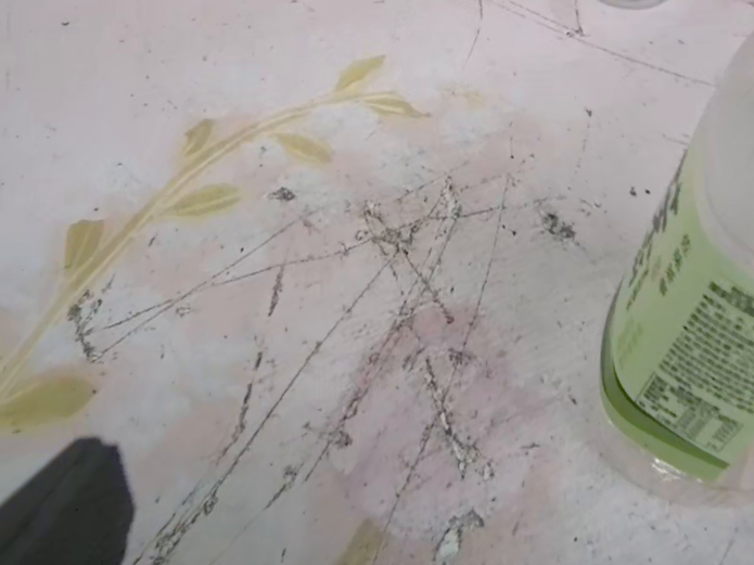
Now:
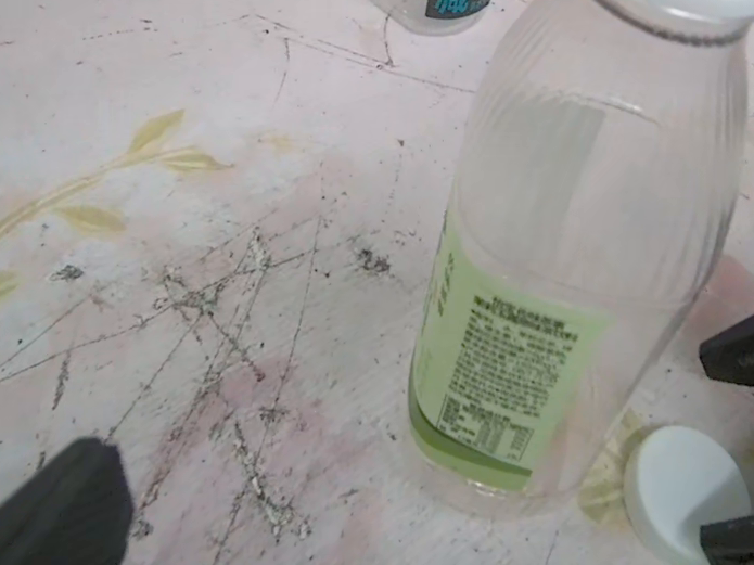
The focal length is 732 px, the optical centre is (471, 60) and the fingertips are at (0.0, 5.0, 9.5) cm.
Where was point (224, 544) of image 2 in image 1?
[414, 469]
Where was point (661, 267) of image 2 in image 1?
out of view
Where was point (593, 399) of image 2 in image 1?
out of view
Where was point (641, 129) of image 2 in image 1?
out of view
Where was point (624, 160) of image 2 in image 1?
out of view
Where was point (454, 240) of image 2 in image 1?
[691, 221]
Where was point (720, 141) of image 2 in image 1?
out of view
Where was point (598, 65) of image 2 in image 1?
out of view
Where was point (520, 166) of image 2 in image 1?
out of view
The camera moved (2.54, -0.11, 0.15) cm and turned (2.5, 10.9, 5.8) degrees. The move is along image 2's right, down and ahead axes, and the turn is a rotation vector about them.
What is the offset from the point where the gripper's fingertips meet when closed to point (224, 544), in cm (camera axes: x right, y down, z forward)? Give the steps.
Same point in image 1: (414, 469)
Lens distortion: small
Corrected for the turn = (414, 469) rotated by (-2.5, -10.9, -5.8) degrees = (313, 536)
Parallax in x = 313 − 224 = 89 px
Pixels from centre = 313 − 471 = -158 px
Depth = (focal length × move right − pixels from centre × move ahead) / parallax = (732 × 2.54 − (-158) × 0.15) / 89 = (1859.28 − (-23.7)) / 89 = 1882.98 / 89 = 21.2 cm
Right of the camera ≈ -7.2 cm
Down from the camera ≈ 13.2 cm
From the fingertips = (right, down, depth) − fingertips = (-7.2, 13.2, 21.2) − (0.0, 5.0, 9.5) = (-7.2, 8.2, 11.7) cm
If I closed now, would that point be between the fingertips? no
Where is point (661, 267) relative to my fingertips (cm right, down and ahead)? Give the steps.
Same point in image 1: out of view, so can't triangulate
Estimated depth ≈ 15.0 cm
Right of the camera ≈ 3.9 cm
Down from the camera ≈ 4.0 cm
From the fingertips = (right, down, depth) − fingertips = (3.9, 4.0, 15.0) − (0.0, 5.0, 9.5) = (3.9, -1.0, 5.5) cm
If I closed now, would that point be between the fingertips? no
